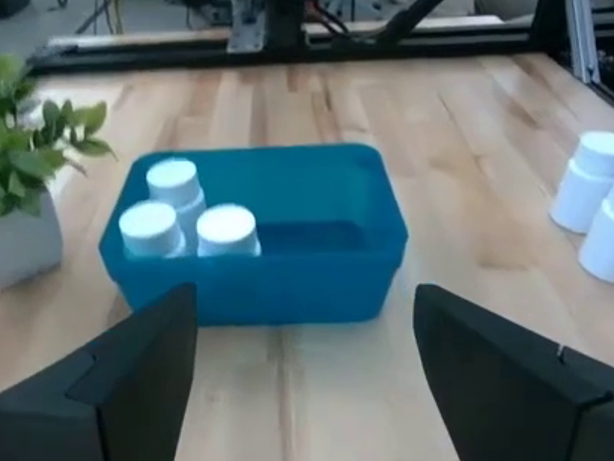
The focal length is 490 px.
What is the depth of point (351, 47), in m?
0.744
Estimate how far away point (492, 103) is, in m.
0.633
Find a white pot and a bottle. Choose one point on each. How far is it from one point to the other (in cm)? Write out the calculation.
White pot: pixel (12, 243), depth ≈ 34.0 cm
Bottle: pixel (605, 152), depth ≈ 37.0 cm
Gap in the image plane ≈ 44.4 cm
Depth gap = 37.0 - 34.0 = 3.0 cm
Distance = √(gap in the image plane² + depth gap²) = √(44.4² + 3.0²) = 44.5 cm
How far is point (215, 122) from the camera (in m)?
0.619
